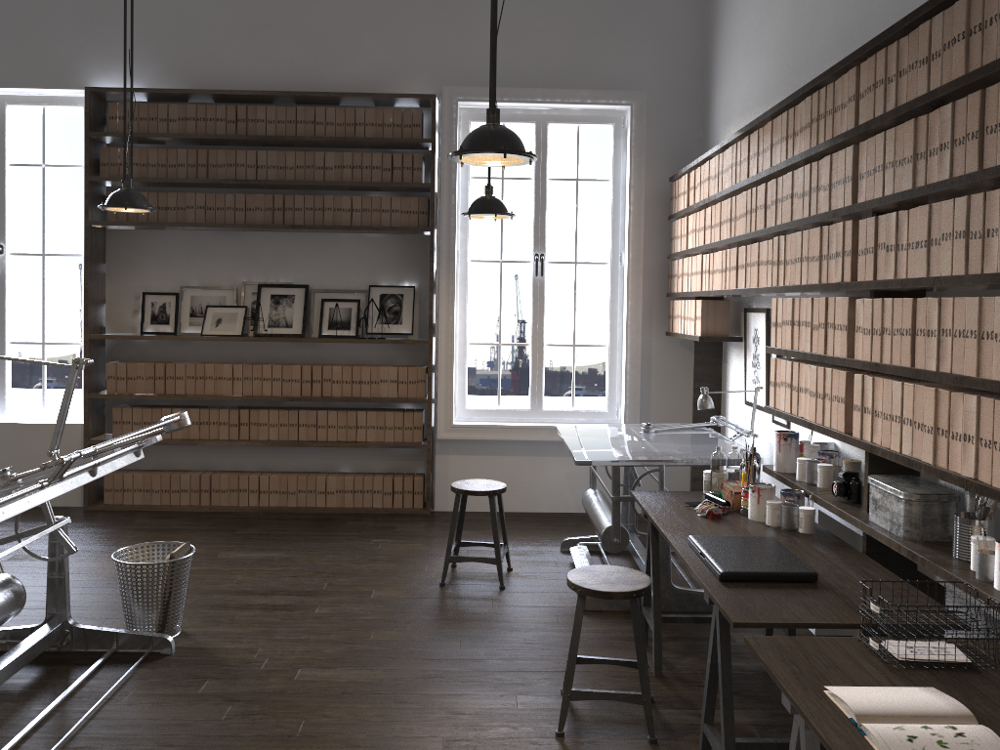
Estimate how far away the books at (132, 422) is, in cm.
631.9
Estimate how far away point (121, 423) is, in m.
6.28
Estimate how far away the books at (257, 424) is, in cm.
634.2
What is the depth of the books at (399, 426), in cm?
636.1
